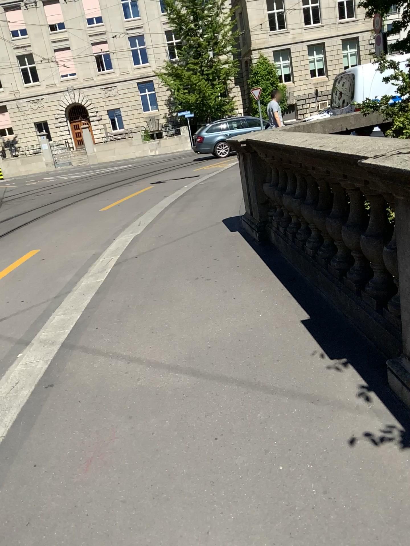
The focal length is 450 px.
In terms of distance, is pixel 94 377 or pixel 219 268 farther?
pixel 219 268

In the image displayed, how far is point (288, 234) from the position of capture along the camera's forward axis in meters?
4.08

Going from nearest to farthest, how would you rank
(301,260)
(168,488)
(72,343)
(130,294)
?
(168,488) < (72,343) < (301,260) < (130,294)

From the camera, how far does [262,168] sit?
4.51 meters

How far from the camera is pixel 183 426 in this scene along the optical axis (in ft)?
7.02

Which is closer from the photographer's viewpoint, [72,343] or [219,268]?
[72,343]

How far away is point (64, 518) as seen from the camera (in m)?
1.76

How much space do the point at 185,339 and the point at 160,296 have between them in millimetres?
881

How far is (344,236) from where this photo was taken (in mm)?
2738

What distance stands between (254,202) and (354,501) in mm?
3616

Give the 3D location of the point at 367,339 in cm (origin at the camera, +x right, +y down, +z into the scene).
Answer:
(88, 37, 247)

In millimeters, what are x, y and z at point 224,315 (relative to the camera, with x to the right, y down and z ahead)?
(131, 314, 3225)

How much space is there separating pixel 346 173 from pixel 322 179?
52 centimetres

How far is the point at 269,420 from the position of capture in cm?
206

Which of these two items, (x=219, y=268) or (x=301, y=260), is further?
(x=219, y=268)

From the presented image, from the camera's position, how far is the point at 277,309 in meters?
3.15

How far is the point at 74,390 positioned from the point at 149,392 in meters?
0.49

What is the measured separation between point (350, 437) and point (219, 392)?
706 mm

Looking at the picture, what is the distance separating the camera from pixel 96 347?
3.10 m

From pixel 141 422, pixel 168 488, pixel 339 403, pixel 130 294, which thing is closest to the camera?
pixel 168 488

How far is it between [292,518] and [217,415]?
670 mm

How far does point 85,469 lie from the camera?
199 cm

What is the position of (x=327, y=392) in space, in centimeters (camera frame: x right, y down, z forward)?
(58, 58, 217)
